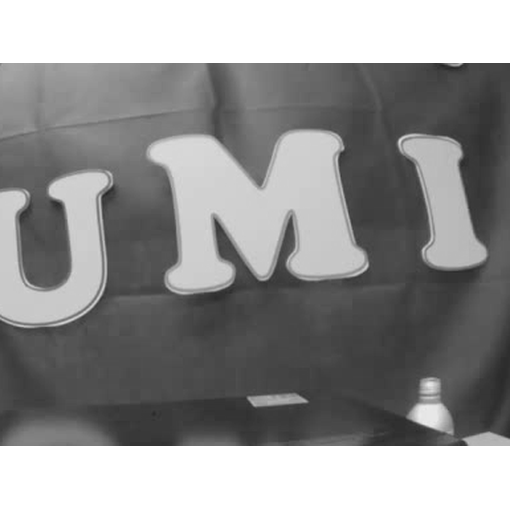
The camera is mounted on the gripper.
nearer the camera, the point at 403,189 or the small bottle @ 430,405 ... the small bottle @ 430,405
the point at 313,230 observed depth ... 743 millimetres
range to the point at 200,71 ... 814 millimetres
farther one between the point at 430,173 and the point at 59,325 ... the point at 430,173
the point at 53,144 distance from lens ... 742 millimetres
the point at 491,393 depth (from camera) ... 731 millimetres
